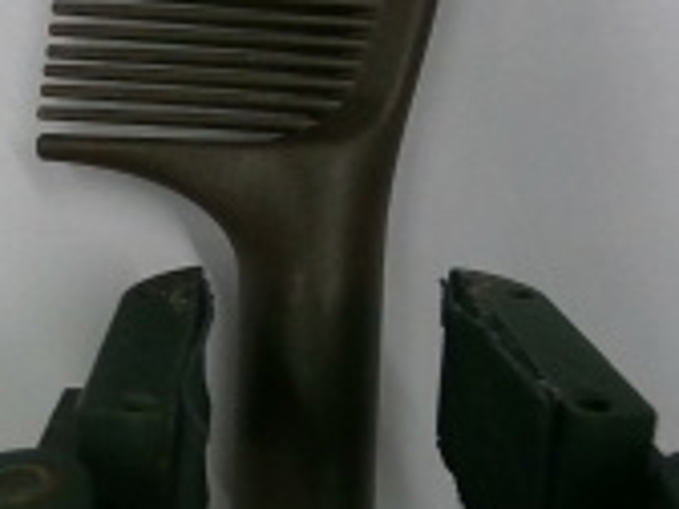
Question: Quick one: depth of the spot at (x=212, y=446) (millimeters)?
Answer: ~98 mm

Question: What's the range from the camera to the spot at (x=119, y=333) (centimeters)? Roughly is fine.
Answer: ~8 cm

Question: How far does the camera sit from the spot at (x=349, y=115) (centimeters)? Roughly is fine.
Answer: ~11 cm

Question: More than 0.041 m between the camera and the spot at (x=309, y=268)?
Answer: yes

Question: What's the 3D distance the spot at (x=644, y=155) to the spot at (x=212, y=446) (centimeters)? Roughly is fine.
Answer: ~8 cm

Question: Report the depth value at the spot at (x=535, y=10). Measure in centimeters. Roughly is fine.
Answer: ~13 cm

